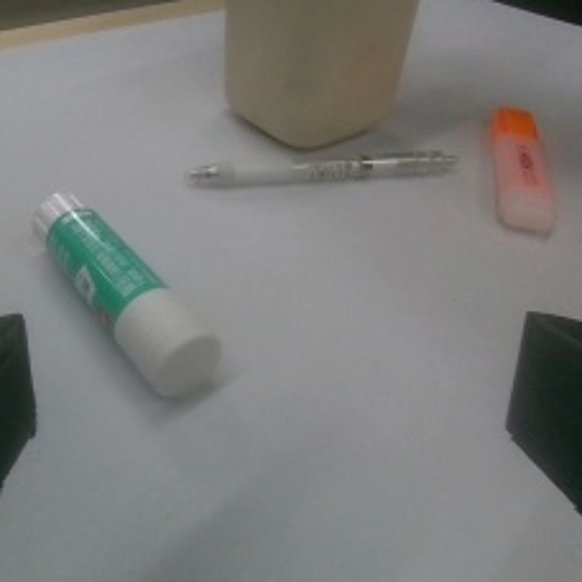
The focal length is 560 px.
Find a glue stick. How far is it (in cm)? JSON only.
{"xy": [169, 345], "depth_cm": 16.9}
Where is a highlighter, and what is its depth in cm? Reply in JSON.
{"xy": [522, 190], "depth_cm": 26.9}
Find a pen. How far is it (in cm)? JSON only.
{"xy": [417, 162], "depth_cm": 29.4}
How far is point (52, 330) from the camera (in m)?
0.20
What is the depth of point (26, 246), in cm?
23.6
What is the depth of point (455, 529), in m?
0.16
